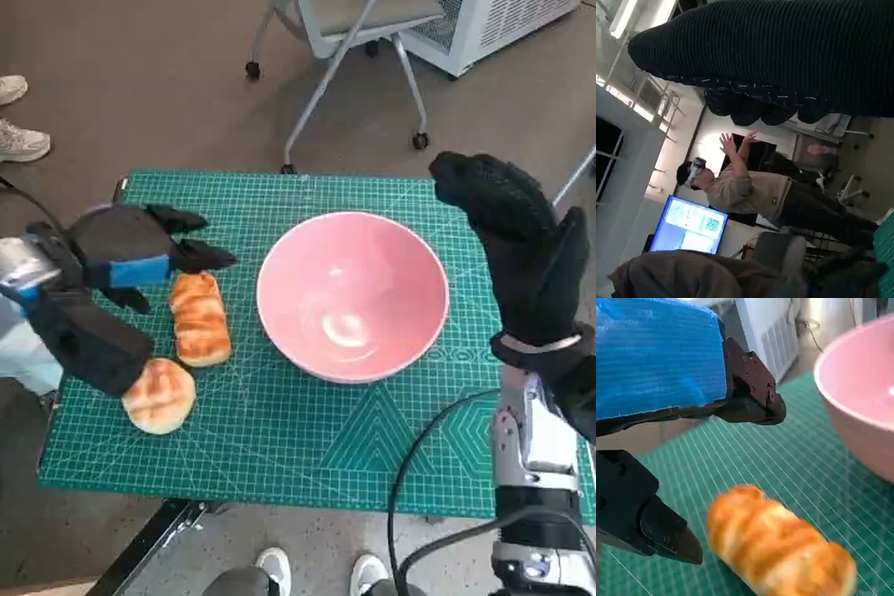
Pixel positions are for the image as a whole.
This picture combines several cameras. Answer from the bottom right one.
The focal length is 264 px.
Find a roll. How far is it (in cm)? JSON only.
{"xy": [780, 550], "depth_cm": 16.3}
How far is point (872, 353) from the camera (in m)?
0.245
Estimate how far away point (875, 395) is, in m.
0.250
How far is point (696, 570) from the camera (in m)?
0.214
